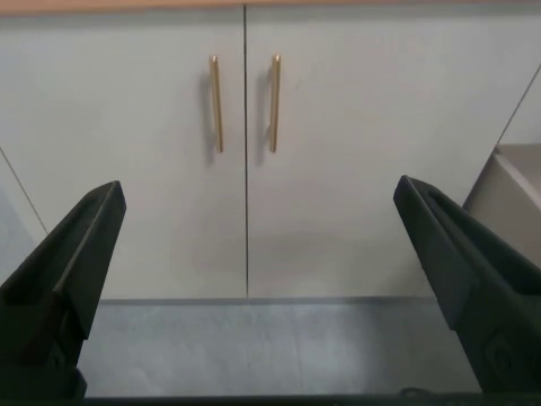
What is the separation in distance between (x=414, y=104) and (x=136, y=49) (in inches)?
15.43

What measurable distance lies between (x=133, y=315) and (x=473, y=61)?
87.8 cm

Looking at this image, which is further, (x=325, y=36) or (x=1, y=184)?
(x=1, y=184)

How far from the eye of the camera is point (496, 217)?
66.2cm

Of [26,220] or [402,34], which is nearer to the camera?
[402,34]

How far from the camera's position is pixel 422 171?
2.103 ft

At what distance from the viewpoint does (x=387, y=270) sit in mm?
838

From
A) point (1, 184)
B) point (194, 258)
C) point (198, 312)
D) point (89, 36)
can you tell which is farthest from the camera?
point (198, 312)

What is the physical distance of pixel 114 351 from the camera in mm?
839

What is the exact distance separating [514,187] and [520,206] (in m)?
0.032

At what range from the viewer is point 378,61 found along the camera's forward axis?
492mm

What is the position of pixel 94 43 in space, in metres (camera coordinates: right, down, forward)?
(-0.219, -0.199, 0.431)

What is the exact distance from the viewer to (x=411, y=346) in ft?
3.000

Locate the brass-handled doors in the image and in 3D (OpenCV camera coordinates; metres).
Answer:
[157, 169], at (-0.185, -0.054, 0.578)

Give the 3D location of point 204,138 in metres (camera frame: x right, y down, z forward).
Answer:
(-0.101, -0.099, 0.547)

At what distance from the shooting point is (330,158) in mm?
601

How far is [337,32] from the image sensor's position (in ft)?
1.502

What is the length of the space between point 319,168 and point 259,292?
0.376 metres
